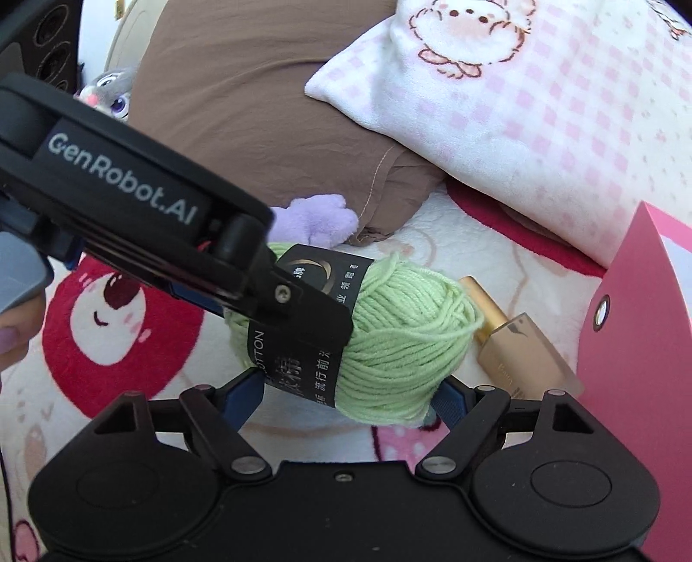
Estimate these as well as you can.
**Question:** Judging from the image, how far is pixel (566, 508) from pixel (451, 306)? Measure in metres.
**Answer:** 0.088

**Question:** I'm wondering how far pixel (189, 118) is from pixel (237, 141). Measure in metres.
**Answer:** 0.128

**Question:** What's the camera depth reading for pixel (91, 391)? Measure in metres.
**Answer:** 0.174

**Question:** Is pixel (237, 141) located more distant from the camera compared to pixel (107, 272)?
**Answer:** Yes.

**Question:** How far off is pixel (189, 118) from whoever took this picture? Measure in metres.
**Answer:** 0.347

**Question:** Pixel (451, 306) or pixel (566, 508): which one is farther away from the camera?
**Answer:** pixel (451, 306)

**Question:** Distance of pixel (450, 382) from the lens? Measure in metres.
**Answer:** 0.109

